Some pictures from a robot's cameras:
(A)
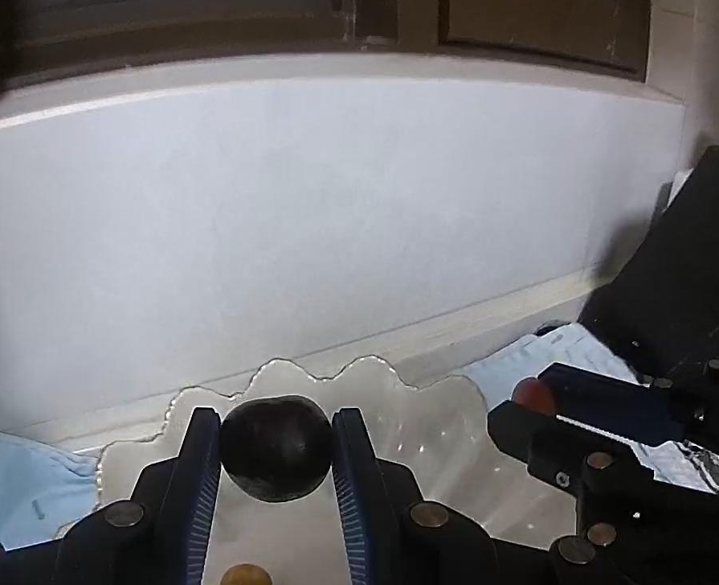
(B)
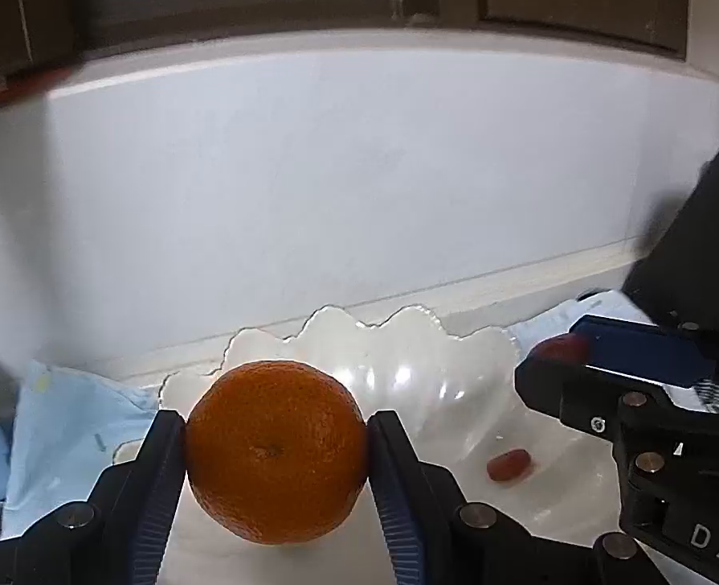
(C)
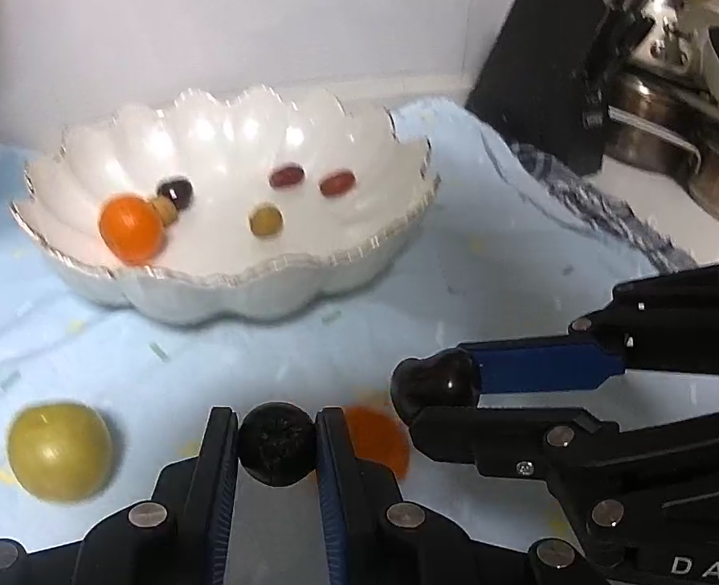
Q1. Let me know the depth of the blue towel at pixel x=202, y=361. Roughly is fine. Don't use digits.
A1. Ten inches

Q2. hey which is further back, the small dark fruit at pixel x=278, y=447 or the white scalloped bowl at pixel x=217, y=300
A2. The white scalloped bowl

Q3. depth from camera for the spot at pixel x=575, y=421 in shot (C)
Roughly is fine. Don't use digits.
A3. Four inches

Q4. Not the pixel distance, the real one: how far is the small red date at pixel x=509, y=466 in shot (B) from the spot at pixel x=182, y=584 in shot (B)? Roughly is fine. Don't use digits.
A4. Eight inches

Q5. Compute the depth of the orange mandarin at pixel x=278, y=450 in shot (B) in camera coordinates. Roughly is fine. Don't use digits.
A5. Four inches

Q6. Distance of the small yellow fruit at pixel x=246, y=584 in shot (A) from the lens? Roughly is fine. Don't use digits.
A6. Nine inches

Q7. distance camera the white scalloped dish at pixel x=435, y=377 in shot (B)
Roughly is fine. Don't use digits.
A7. Thirteen inches

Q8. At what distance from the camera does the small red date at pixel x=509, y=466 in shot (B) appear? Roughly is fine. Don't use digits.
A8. Twelve inches

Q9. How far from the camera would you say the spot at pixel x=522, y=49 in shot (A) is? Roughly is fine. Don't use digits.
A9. Sixteen inches

